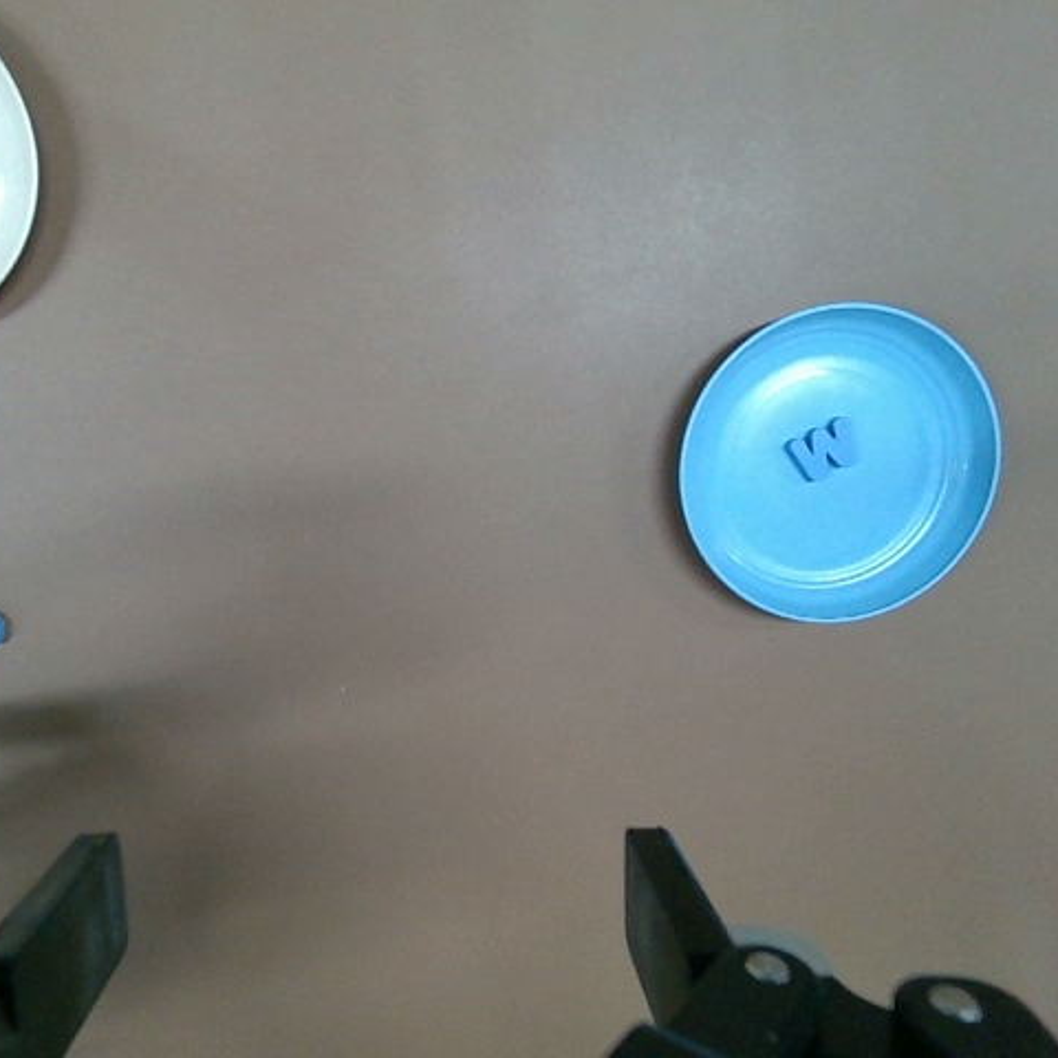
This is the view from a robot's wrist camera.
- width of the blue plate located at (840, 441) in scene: 19.4 centimeters
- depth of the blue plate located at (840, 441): 53.0 centimeters
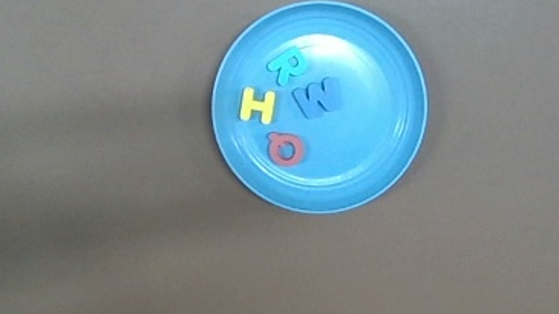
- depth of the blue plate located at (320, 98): 55.4 centimeters
